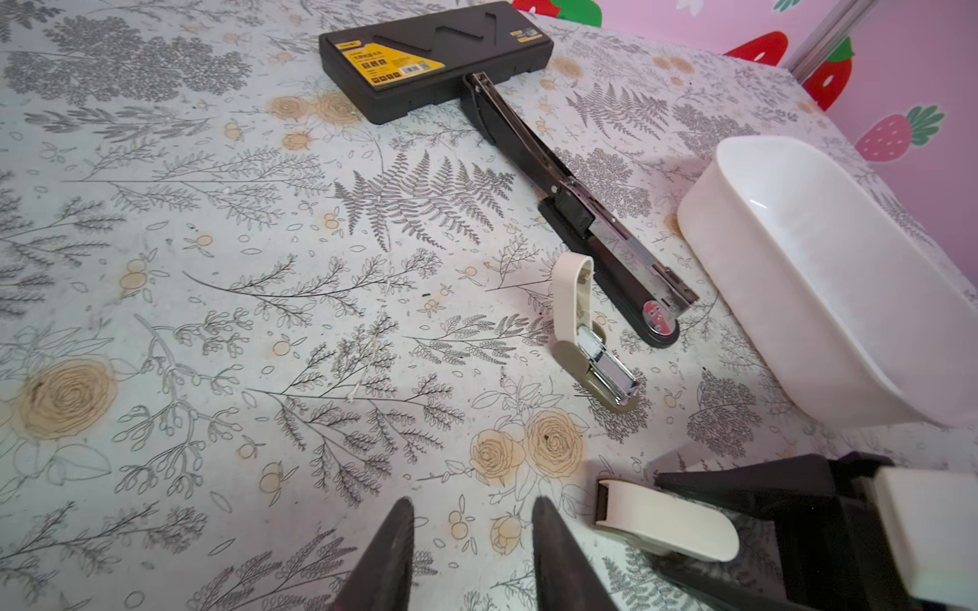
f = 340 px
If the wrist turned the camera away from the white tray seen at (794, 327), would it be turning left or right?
left
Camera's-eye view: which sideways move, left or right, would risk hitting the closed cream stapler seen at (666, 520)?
right
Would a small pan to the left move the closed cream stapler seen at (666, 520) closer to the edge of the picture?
yes
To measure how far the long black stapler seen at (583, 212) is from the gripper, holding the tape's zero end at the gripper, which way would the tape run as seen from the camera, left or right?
right
